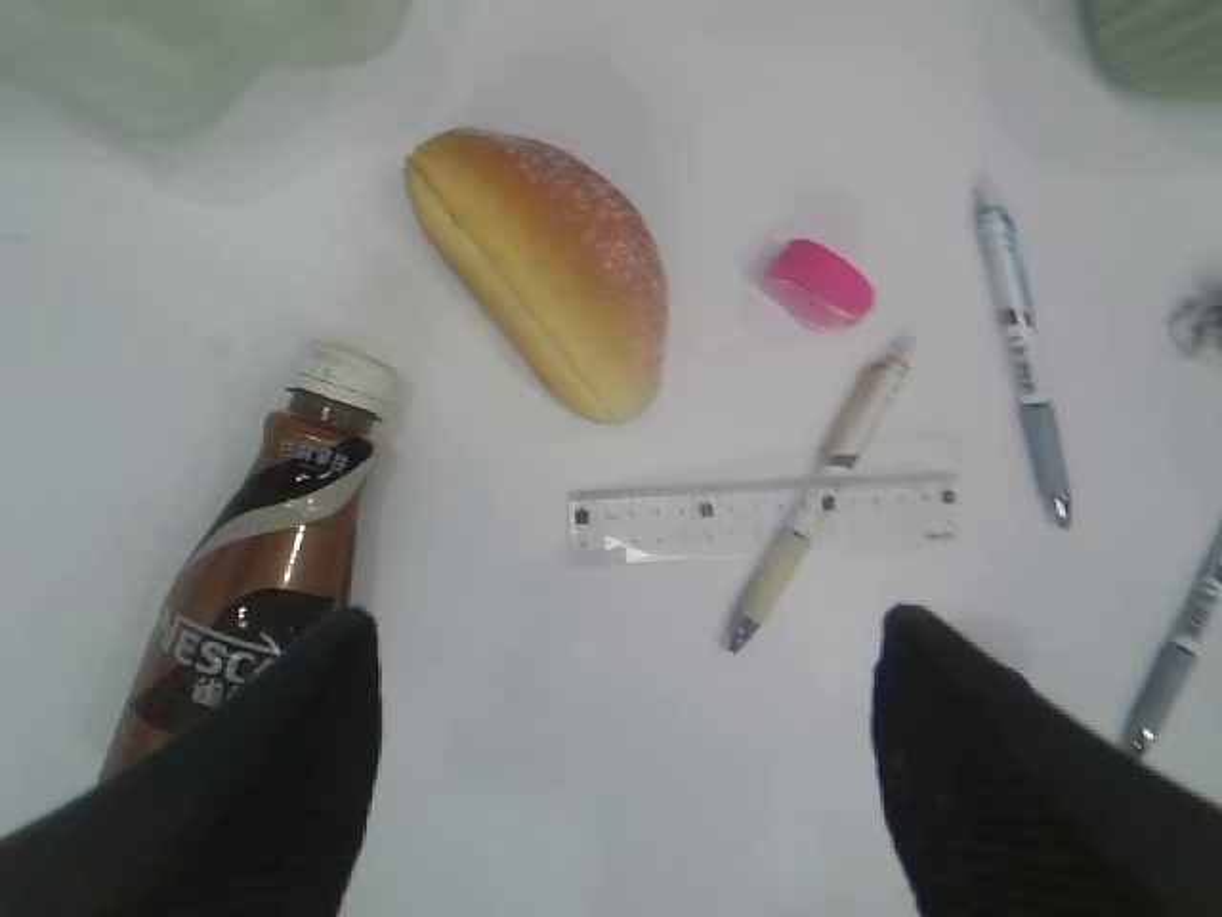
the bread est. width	2.3 inches
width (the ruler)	1.0 inches
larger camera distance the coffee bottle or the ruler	the ruler
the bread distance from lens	11.9 inches
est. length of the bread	4.2 inches
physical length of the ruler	6.6 inches
